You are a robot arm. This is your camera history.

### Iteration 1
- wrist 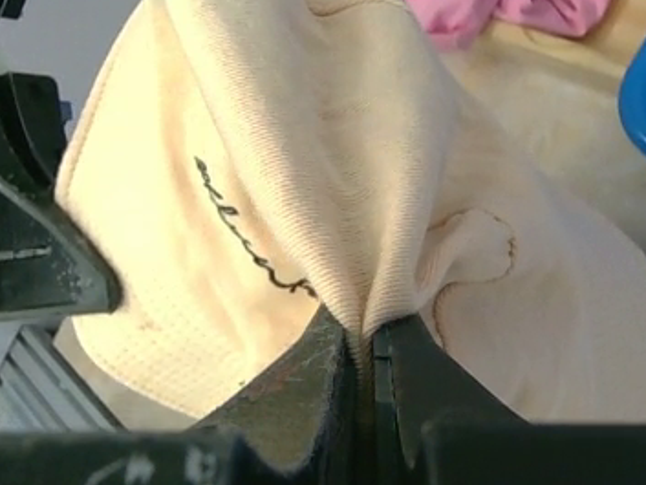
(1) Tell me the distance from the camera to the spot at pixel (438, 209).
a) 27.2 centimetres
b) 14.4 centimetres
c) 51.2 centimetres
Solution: b) 14.4 centimetres
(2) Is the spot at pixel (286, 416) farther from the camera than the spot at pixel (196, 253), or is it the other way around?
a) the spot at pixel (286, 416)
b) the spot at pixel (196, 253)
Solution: b) the spot at pixel (196, 253)
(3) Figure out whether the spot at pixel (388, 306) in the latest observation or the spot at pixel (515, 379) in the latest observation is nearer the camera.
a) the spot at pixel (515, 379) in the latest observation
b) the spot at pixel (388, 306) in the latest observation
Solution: b) the spot at pixel (388, 306) in the latest observation

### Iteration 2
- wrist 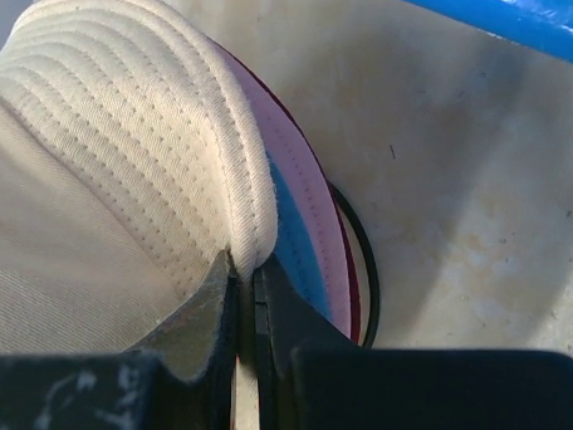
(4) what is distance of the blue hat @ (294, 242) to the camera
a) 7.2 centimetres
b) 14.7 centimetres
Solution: b) 14.7 centimetres
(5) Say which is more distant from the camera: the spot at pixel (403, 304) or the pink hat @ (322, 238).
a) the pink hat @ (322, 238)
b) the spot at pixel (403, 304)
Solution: b) the spot at pixel (403, 304)
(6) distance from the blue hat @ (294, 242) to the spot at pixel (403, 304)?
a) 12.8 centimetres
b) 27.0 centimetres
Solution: a) 12.8 centimetres
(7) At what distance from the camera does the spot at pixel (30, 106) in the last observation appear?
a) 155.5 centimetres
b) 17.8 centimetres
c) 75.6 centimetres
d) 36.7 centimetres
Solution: b) 17.8 centimetres
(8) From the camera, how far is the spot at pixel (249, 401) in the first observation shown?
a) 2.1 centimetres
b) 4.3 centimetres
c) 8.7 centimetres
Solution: c) 8.7 centimetres
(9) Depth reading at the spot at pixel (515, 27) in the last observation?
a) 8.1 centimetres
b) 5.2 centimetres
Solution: a) 8.1 centimetres
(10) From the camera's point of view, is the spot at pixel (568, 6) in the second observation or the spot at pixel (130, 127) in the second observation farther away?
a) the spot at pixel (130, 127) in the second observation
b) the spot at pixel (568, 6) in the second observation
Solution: a) the spot at pixel (130, 127) in the second observation
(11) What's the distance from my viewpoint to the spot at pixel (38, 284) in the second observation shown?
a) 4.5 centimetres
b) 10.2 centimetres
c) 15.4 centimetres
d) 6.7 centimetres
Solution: c) 15.4 centimetres
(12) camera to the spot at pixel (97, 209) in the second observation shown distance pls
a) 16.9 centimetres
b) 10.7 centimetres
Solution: a) 16.9 centimetres
